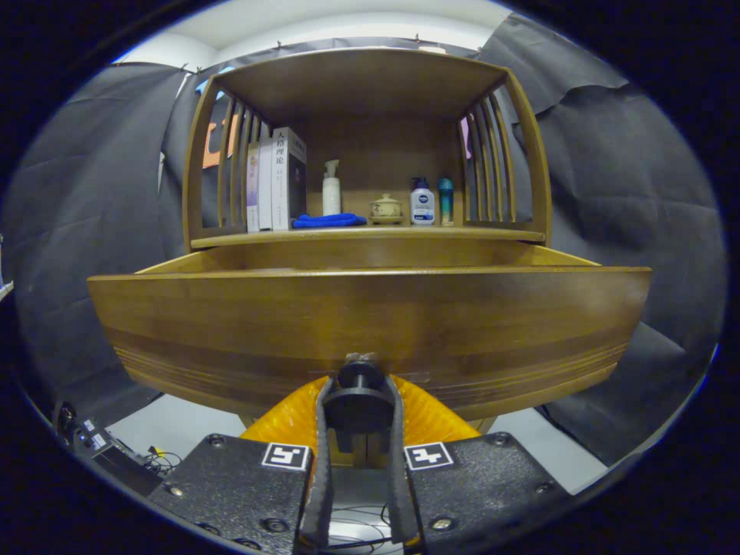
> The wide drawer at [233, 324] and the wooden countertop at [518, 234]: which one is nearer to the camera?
The wide drawer.
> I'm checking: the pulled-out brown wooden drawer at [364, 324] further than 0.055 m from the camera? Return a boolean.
True
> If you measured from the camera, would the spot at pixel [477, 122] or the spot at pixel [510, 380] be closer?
The spot at pixel [510, 380].
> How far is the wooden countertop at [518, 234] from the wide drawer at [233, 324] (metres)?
0.348 m.
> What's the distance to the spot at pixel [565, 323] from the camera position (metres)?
0.129 m.
